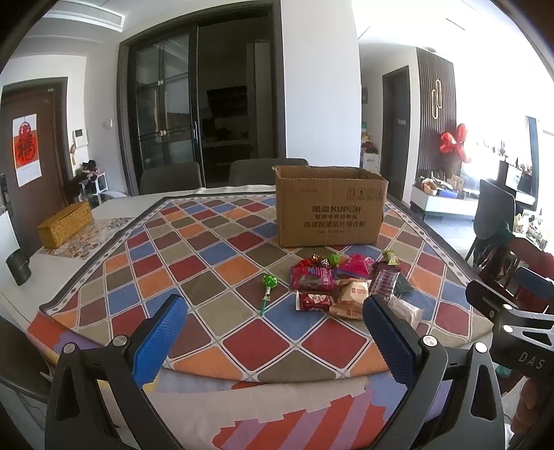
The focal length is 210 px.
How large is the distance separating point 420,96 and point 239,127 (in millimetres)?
2856

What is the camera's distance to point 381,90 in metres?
2.646

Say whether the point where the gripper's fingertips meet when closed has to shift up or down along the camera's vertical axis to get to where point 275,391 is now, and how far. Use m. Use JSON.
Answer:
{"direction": "down", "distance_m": 0.138}

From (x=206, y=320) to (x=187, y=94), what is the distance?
1.862m

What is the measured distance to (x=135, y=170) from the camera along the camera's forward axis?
5.640ft

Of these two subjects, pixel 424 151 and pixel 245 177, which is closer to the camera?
pixel 245 177

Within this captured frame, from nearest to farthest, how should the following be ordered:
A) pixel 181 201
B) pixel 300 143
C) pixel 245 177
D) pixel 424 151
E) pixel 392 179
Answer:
pixel 181 201 < pixel 245 177 < pixel 300 143 < pixel 424 151 < pixel 392 179

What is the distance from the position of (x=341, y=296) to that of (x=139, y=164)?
214.7cm

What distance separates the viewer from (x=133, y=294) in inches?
12.80

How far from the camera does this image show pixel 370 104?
3.214 meters

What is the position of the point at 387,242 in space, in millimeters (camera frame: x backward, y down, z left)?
(-463, 16, -273)

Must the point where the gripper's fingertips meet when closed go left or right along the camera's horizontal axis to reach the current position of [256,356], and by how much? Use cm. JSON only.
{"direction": "left", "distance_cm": 2.3}

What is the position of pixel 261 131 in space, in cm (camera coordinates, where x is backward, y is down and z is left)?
(-165.1, -88.5, 11.4)

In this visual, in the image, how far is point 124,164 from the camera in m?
1.603

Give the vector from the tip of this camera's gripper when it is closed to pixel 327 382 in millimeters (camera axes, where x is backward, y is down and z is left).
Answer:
(-65, 133, -61)

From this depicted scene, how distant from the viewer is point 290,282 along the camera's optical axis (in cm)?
36.0

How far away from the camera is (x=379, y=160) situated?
3.304 metres

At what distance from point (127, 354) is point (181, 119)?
1.968m

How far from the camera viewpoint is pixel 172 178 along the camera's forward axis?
100.3 cm

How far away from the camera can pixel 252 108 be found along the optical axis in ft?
5.213

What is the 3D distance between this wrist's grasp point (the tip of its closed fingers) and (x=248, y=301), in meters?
0.210

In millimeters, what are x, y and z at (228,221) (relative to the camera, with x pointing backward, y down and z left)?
(-596, -41, 133)

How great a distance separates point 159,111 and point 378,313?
211.7 cm

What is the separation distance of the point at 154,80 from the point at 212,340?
2.130 meters

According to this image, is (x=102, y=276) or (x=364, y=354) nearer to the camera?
(x=364, y=354)

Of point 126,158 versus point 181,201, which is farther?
point 126,158

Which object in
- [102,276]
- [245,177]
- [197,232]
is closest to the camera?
[102,276]
